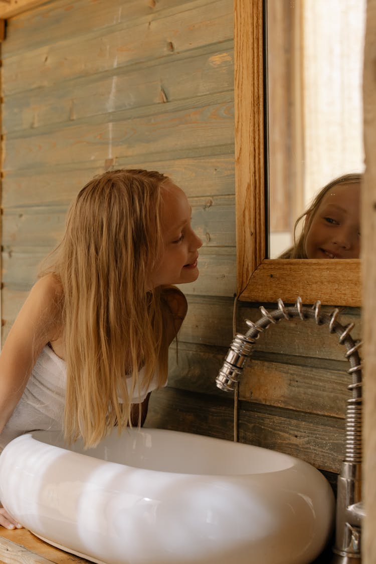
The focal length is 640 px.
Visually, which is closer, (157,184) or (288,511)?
(288,511)

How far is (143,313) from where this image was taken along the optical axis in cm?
132

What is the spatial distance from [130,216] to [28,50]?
0.99 m

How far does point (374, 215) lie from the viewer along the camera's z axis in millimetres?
539

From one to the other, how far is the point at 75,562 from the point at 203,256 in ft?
2.35

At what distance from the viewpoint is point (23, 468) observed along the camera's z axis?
3.69ft

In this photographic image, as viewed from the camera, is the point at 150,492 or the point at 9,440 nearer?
the point at 150,492

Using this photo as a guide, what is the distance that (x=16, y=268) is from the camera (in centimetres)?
202

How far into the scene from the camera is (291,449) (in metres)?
1.31

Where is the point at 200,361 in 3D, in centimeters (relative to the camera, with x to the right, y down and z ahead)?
(3, 19, 151)

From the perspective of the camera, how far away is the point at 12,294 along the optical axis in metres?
2.03

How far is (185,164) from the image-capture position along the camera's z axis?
154 centimetres

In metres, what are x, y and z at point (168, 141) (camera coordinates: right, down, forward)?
(-0.05, -0.34, 1.58)

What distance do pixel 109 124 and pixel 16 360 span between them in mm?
734

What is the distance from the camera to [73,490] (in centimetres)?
103

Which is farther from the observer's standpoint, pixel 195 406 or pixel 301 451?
pixel 195 406

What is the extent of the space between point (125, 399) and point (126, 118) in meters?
0.76

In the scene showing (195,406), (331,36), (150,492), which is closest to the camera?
(150,492)

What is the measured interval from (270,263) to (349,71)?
0.40 m

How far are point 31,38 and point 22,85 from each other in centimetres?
14

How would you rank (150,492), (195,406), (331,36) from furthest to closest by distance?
(195,406) > (331,36) > (150,492)

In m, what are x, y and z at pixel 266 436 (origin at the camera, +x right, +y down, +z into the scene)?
(0.17, 0.33, 1.36)

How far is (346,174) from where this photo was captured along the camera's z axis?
3.92 feet
